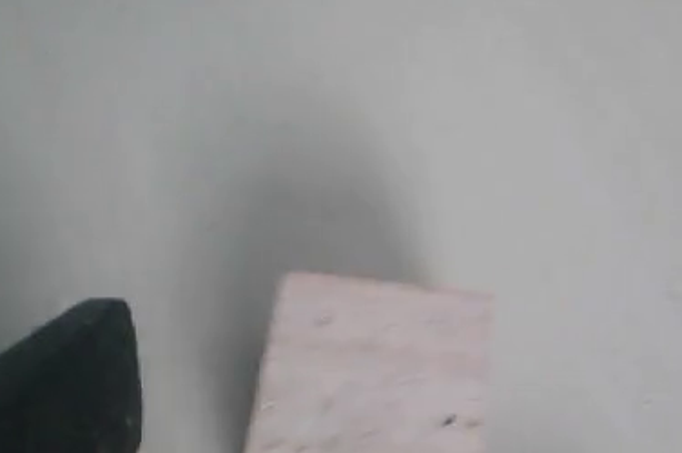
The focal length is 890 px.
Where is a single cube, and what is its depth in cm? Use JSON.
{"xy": [367, 433], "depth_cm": 22.9}
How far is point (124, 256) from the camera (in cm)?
31.0
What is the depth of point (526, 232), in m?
0.338
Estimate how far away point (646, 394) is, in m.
0.313
